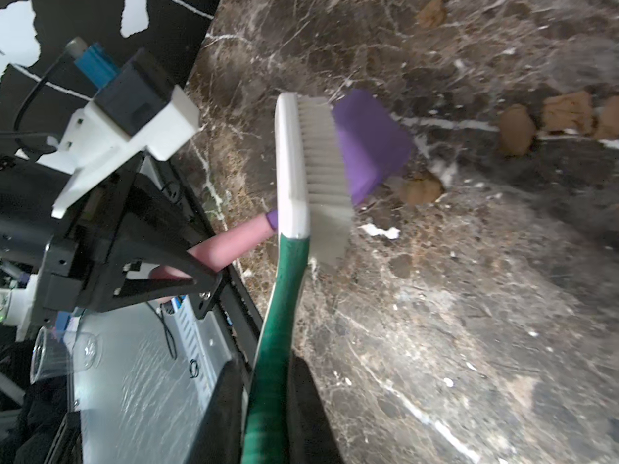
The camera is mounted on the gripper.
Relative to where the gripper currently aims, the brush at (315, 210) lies 19 mm right and 27 mm up.
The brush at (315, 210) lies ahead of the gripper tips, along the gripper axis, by 38 mm.
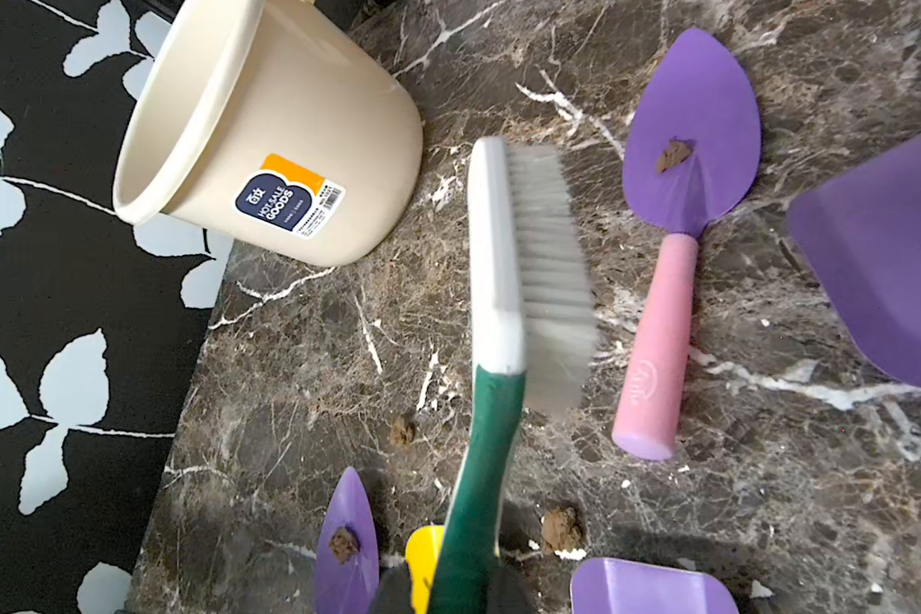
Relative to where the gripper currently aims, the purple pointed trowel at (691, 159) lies 128 mm right and 8 mm up.
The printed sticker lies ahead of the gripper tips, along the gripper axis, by 314 mm.
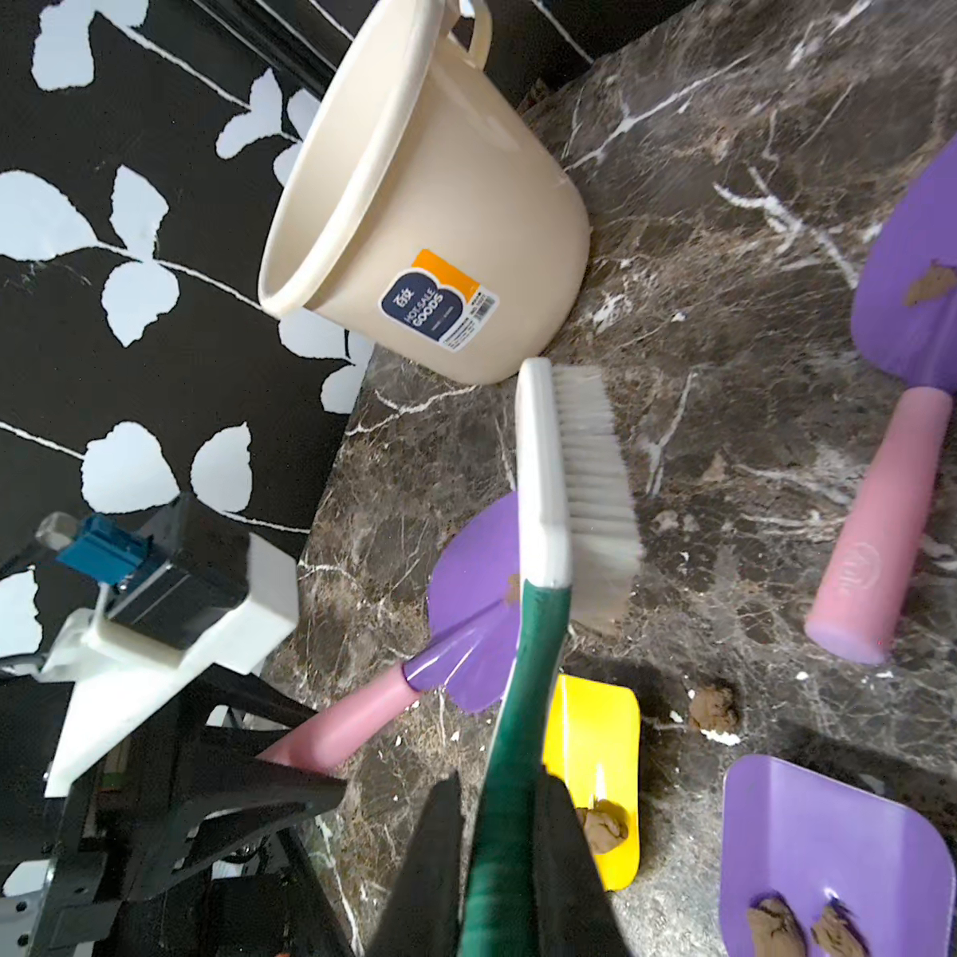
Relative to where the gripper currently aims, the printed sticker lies 38 mm left and 35 mm up.
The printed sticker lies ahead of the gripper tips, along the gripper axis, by 302 mm.
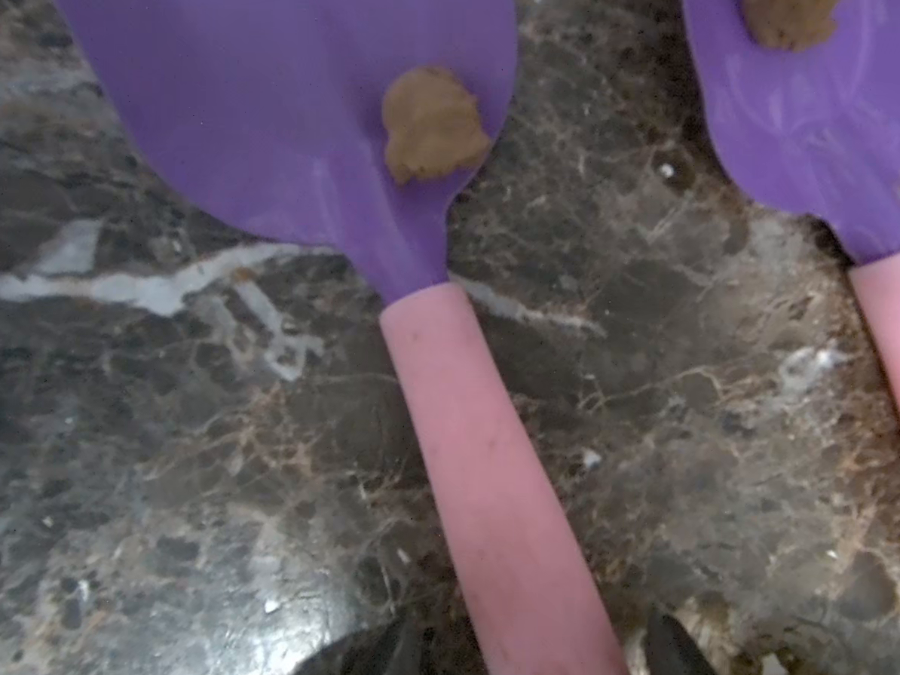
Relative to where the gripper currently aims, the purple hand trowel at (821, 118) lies 64 mm right and 81 mm up.
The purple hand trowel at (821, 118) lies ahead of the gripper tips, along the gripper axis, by 57 mm.
